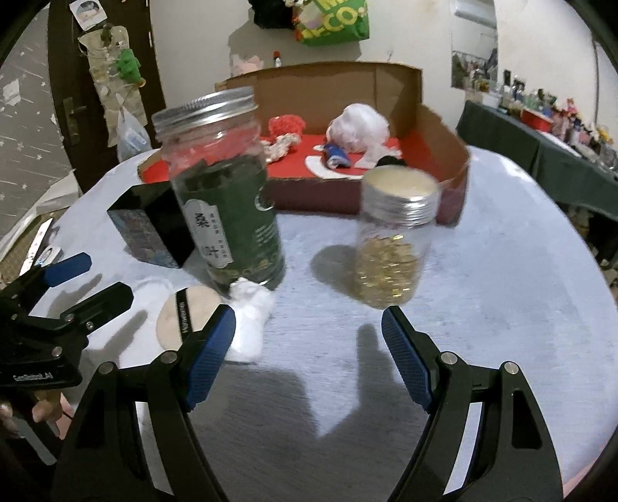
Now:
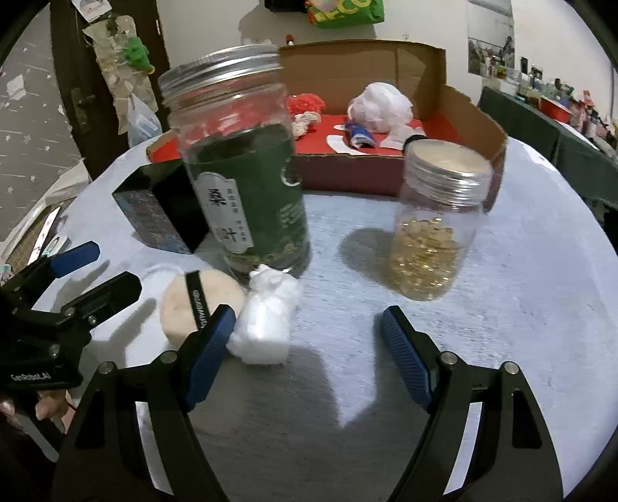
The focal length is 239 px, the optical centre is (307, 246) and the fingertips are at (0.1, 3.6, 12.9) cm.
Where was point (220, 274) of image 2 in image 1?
[204, 286]
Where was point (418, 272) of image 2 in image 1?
[379, 283]
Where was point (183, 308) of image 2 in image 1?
[172, 317]
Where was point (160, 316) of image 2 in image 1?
[152, 324]
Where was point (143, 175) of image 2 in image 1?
[135, 195]
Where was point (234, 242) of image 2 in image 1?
[216, 258]
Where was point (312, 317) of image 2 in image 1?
[284, 323]
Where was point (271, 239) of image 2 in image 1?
[248, 256]
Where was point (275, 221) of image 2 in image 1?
[251, 240]
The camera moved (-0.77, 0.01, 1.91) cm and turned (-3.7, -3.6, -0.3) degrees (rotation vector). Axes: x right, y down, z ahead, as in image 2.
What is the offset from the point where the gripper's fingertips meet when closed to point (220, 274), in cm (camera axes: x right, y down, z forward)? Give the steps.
Match in image 1: (204, 286)
Lens distortion: small
Without the rotation = (204, 286) rotated by (3.7, 3.6, 0.3) degrees = (222, 269)
Disparity in y = 269 − 274 = -5 px, too small to triangulate
Depth by eye ≈ 13.8 cm
Right of the camera ≈ -5.3 cm
Down from the camera ≈ 1.7 cm
Offset = (right, down, depth) − fingertips = (-5.3, 1.7, 13.8) − (0.1, 3.6, 12.9) = (-5.4, -1.9, 0.9) cm
Between the fingers? no
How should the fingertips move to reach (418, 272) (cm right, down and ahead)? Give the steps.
Match in image 1: (379, 283)
Lens distortion: too large to triangulate
Depth by eye ≈ 11.1 cm
Right of the camera ≈ 5.6 cm
Down from the camera ≈ 1.3 cm
Offset = (right, down, depth) − fingertips = (5.6, 1.3, 11.1) − (0.1, 3.6, 12.9) = (5.5, -2.3, -1.8) cm
Between the fingers? no
